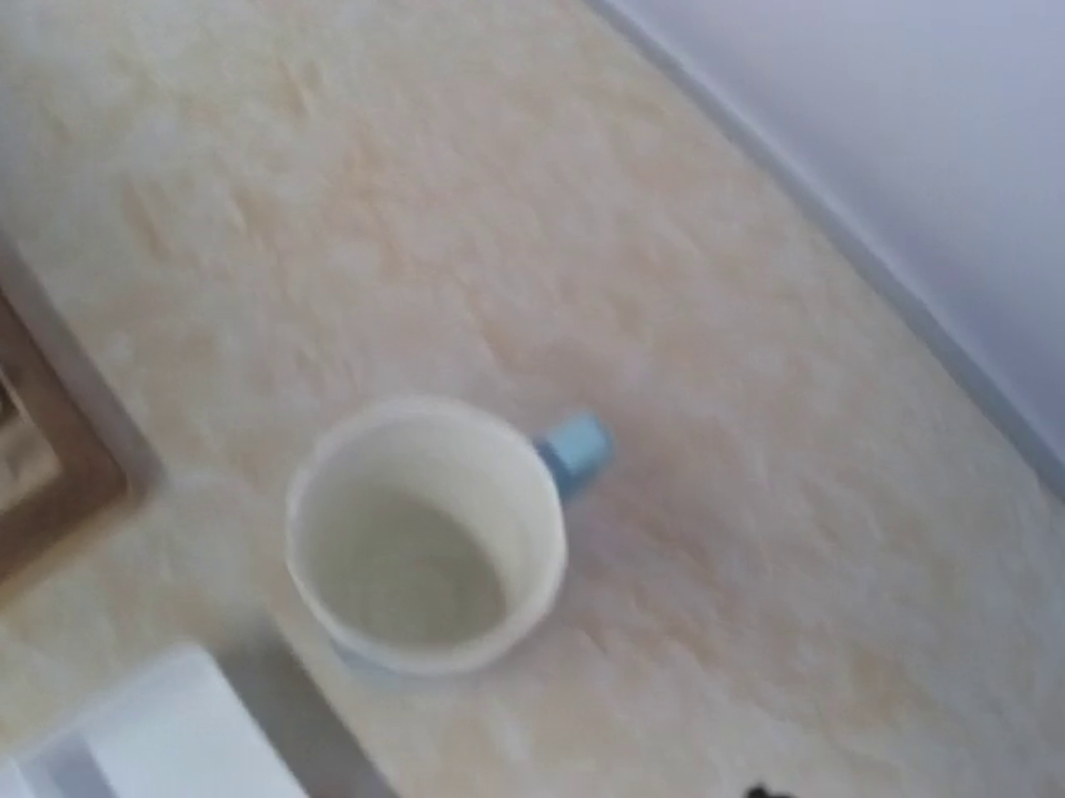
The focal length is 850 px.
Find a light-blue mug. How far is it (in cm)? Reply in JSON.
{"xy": [426, 527], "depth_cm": 33.2}
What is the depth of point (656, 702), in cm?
34.0
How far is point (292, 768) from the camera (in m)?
0.304
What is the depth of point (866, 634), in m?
0.369
